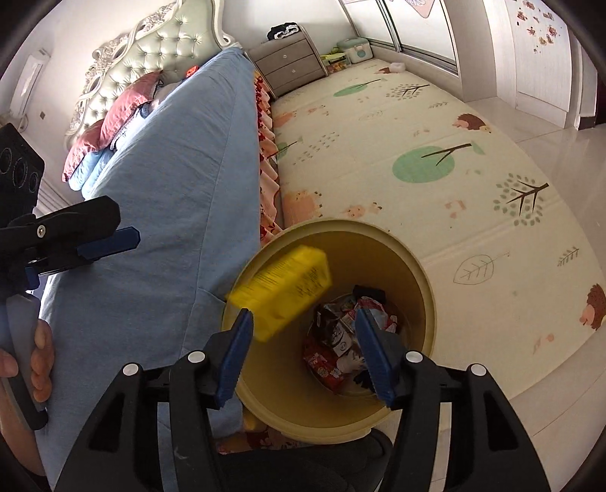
the wrappers at pixel (x=333, y=360) distance from lens:
463 millimetres
the point at (x=251, y=263) distance from lens:
352 millimetres
the point at (x=199, y=233) distance from lens:
318 millimetres
the point at (x=496, y=215) distance from lens:
443 millimetres
the point at (x=269, y=417) distance from lens:
229 millimetres
the point at (x=400, y=188) distance from lens:
617 millimetres
the point at (x=396, y=377) or the point at (x=457, y=247) farther away:
the point at (x=457, y=247)
real distance the point at (x=199, y=233) to the wrappers at pixel (x=333, y=360):
369 millimetres
